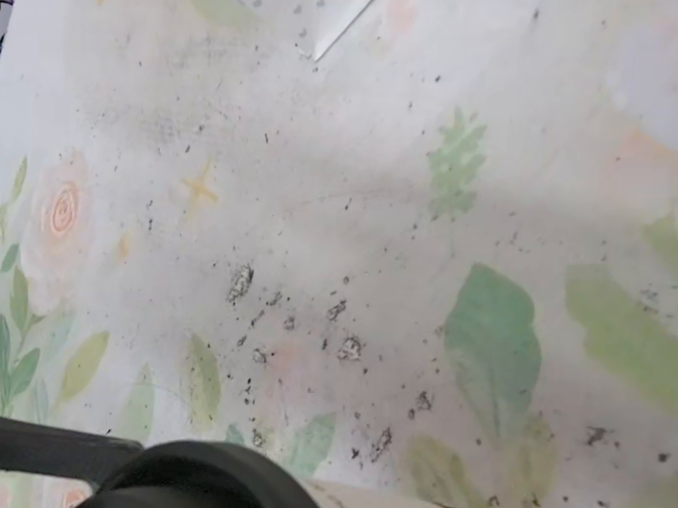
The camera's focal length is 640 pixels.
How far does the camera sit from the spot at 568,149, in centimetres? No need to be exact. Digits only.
21
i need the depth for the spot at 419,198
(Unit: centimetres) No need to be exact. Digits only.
24
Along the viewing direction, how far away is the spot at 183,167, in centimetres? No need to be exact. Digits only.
33
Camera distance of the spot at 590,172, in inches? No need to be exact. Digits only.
8
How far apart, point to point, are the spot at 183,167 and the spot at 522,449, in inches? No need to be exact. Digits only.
9
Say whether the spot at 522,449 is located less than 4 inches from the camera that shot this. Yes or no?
no
